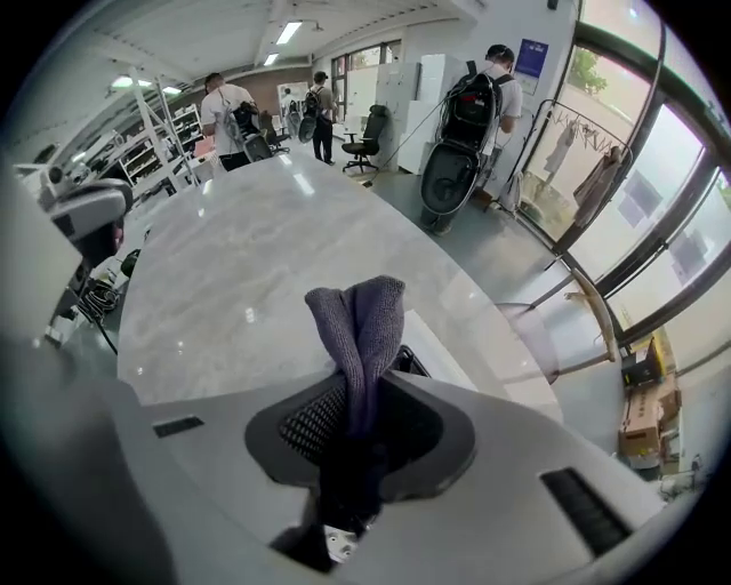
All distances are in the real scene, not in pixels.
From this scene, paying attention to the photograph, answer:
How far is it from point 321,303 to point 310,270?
0.613 ft

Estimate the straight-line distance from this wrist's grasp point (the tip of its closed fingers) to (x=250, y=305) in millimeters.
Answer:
205

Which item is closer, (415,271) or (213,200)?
(415,271)

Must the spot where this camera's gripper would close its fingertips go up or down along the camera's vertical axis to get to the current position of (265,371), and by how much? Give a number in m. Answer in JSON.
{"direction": "down", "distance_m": 0.050}

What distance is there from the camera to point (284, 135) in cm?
353.6

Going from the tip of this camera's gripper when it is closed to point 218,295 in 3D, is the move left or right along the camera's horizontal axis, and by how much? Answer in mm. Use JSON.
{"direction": "left", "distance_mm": 233}

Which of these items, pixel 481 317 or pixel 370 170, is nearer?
pixel 481 317

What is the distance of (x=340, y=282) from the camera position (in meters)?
0.259

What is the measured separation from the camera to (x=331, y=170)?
0.483m

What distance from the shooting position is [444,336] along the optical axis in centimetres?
22.3

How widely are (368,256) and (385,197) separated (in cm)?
187.4

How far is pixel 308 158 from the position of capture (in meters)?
0.552

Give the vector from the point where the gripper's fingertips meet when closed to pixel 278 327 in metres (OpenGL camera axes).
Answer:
(-0.111, 0.000, -0.109)

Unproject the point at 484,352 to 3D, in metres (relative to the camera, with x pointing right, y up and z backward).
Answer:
(0.170, -0.093, -0.212)

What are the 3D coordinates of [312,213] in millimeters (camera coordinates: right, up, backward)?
(-117, 163, -352)

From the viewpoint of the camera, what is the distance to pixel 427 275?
0.278 metres

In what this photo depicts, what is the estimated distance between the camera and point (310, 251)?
29.0 centimetres

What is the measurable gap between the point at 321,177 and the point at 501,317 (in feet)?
1.831

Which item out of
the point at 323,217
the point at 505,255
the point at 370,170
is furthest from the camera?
the point at 370,170

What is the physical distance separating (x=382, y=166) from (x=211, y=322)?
3289 mm

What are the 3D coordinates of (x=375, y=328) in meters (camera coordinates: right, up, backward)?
(0.005, -0.022, -0.094)

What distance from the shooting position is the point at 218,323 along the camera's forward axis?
0.208 metres

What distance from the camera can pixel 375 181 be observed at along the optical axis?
2.137 m

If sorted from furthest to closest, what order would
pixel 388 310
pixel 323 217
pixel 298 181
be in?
pixel 298 181, pixel 323 217, pixel 388 310

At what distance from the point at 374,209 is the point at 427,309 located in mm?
252

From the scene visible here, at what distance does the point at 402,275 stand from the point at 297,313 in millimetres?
169

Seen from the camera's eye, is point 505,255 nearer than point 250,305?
No
